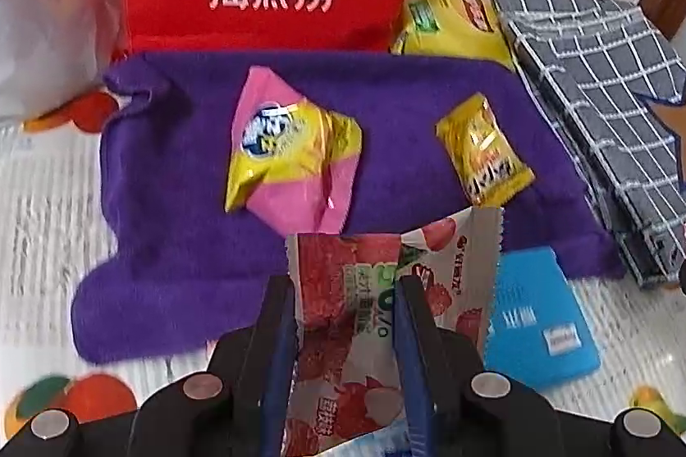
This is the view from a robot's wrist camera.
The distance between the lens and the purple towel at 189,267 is 28.2cm.
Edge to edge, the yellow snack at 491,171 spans 4.5cm.
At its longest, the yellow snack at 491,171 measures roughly 8.3cm.
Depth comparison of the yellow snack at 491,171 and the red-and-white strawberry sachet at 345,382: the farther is the yellow snack.
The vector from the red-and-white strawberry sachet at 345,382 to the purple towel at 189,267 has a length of 18.6cm.
